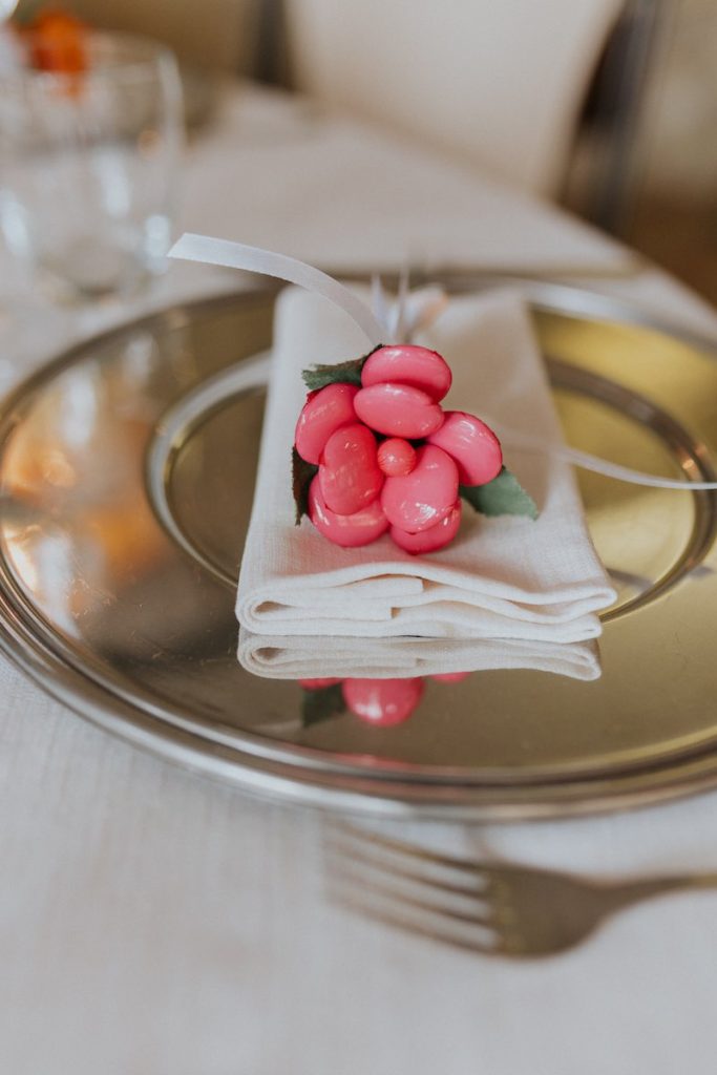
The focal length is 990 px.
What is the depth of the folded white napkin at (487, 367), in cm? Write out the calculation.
Endpoints: (238, 592), (614, 592)
Actual size ≈ 15.9 cm
Apparent size = 614 − 238 = 376 px
Depth = focal length × actual size / apparent size = 990 × 15.9 / 376 = 41.9 cm
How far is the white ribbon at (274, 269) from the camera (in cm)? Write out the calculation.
Endpoints: (177, 240), (387, 334)
Actual size ≈ 10.1 cm
Apparent size = √((387 − 177)² + (334 − 240)²) = 230 px
Depth = focal length × actual size / apparent size = 990 × 10.1 / 230 = 43.5 cm
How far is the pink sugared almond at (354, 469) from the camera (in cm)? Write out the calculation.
Endpoints: (350, 424), (350, 516)
Actual size ≈ 3.9 cm
Apparent size = 516 − 424 = 92 px
Depth = focal length × actual size / apparent size = 990 × 3.9 / 92 = 42.0 cm
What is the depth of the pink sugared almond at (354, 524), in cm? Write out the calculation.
Endpoints: (309, 500), (386, 531)
Actual size ≈ 3.7 cm
Apparent size = √((386 − 309)² + (531 − 500)²) = 83 px
Depth = focal length × actual size / apparent size = 990 × 3.7 / 83 = 44.1 cm
